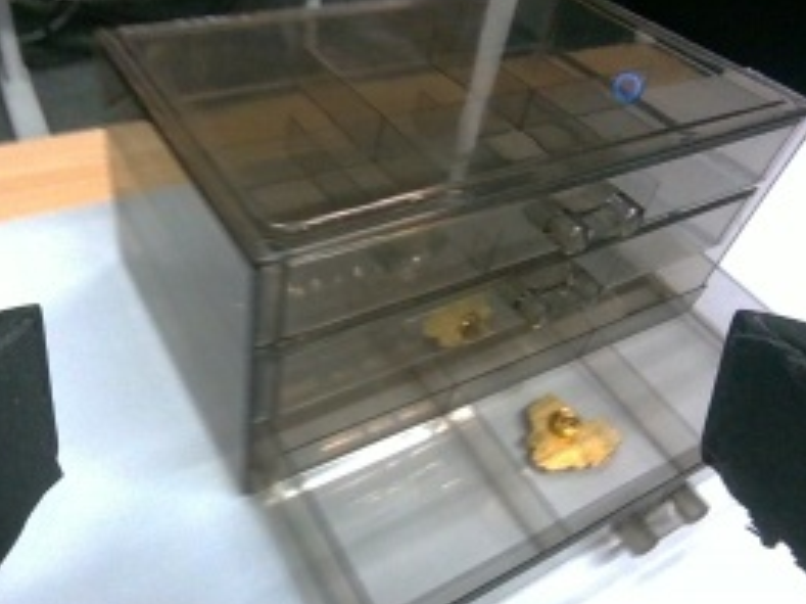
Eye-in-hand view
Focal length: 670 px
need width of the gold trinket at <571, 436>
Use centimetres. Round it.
2
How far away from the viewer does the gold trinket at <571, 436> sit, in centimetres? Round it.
25
